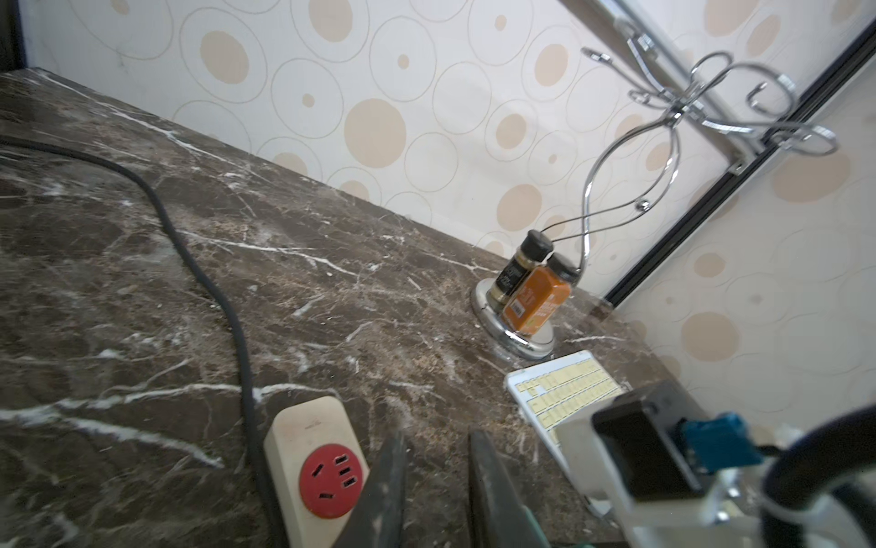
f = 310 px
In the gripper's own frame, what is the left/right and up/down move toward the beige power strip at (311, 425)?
0.078 m left, 0.081 m down
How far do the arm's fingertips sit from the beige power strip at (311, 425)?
about 0.133 m
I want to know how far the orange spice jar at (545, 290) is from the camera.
about 0.386 m
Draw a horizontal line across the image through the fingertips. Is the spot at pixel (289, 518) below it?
yes
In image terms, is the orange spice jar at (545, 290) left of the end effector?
no
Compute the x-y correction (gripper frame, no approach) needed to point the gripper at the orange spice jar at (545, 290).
0.141 m right, 0.104 m down
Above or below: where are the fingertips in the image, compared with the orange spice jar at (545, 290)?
below
